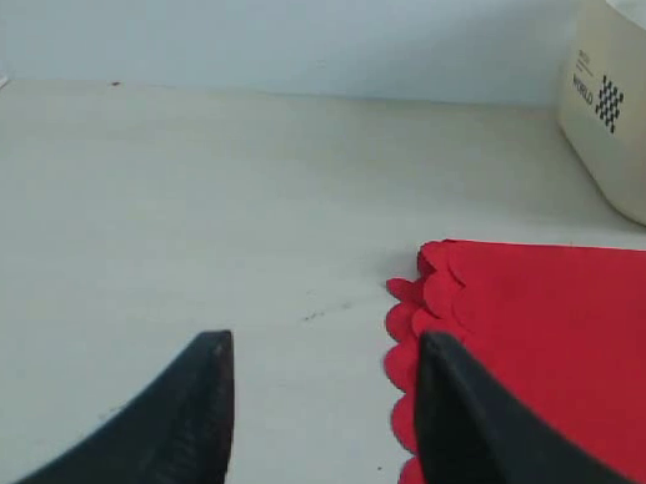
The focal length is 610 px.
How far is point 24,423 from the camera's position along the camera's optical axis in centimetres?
24.4

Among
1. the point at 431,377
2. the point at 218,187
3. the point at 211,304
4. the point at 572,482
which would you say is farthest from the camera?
the point at 218,187

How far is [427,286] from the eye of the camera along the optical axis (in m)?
0.308

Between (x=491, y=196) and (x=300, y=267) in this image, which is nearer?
(x=300, y=267)

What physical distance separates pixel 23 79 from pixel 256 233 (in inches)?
12.19

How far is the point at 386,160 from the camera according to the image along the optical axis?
0.427m

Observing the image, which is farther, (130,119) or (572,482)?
(130,119)

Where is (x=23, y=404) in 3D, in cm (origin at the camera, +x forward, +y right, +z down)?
(25.1, -11.9, 6.5)

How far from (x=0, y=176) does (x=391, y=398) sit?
0.955ft

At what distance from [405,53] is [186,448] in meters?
0.452

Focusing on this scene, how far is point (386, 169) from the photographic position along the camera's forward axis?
0.417 meters

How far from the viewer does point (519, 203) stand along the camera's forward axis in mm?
383

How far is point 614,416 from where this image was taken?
25.0cm

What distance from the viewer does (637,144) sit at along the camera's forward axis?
34.7 cm

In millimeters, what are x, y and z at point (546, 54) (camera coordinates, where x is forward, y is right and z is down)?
(485, 178, -150)

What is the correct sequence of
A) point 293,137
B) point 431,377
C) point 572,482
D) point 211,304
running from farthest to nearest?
1. point 293,137
2. point 211,304
3. point 431,377
4. point 572,482

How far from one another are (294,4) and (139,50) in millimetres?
136

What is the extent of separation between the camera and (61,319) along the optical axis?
29.0 centimetres

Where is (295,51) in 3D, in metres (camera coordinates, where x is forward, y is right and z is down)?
(0.496, -0.022, -0.156)

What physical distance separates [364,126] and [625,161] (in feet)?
0.616

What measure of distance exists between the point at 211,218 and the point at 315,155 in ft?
0.337

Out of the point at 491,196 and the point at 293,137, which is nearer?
the point at 491,196

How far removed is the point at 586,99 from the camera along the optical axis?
0.404 meters
